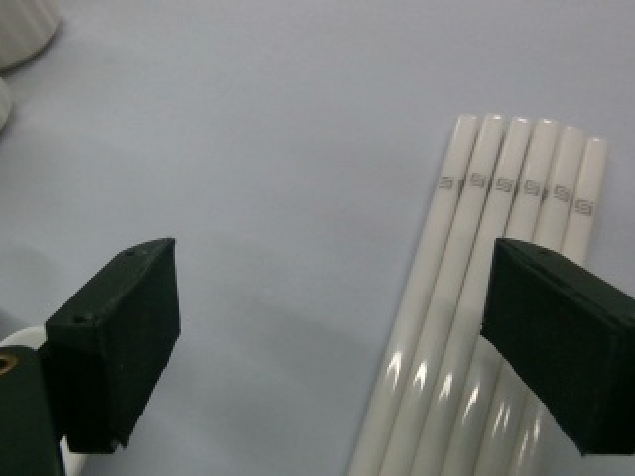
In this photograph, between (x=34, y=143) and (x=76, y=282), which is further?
(x=34, y=143)

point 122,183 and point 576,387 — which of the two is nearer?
point 576,387

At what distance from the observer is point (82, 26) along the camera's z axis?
21.9cm

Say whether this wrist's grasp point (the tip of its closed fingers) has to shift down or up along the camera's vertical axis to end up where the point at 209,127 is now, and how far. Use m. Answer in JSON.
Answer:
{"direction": "up", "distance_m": 0.051}

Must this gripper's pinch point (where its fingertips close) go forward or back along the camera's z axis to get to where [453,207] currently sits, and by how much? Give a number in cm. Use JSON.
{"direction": "forward", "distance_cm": 2.3}

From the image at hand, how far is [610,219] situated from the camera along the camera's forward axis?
5.31 inches

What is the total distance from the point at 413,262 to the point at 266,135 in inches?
3.01

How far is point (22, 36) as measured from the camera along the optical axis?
0.643ft

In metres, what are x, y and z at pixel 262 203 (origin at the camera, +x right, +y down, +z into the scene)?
(-0.019, -0.012, 0.149)

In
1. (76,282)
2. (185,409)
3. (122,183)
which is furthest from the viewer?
(122,183)

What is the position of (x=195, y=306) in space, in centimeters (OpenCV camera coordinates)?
(-3.8, 2.1, 13.2)

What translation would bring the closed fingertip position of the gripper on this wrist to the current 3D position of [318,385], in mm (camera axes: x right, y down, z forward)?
(-3, 33, 4)

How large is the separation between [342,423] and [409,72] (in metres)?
0.136

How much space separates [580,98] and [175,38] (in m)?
0.176

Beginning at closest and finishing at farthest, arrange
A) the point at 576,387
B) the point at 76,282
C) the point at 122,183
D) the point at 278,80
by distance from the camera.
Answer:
the point at 576,387 < the point at 76,282 < the point at 122,183 < the point at 278,80

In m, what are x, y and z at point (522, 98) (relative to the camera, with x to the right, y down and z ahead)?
(0.076, -0.052, 0.163)

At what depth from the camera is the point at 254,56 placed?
192 mm

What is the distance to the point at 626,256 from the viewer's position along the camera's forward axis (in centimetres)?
12.8

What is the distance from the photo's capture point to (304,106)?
6.79 inches

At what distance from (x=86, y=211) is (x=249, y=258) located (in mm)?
67

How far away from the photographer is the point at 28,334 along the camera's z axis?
3.57 inches

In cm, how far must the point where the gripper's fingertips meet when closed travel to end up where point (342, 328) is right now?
2.3

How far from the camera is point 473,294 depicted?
0.120 metres

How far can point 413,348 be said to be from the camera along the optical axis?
11.5cm

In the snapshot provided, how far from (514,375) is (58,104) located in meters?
0.207

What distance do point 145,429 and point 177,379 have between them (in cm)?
1.5
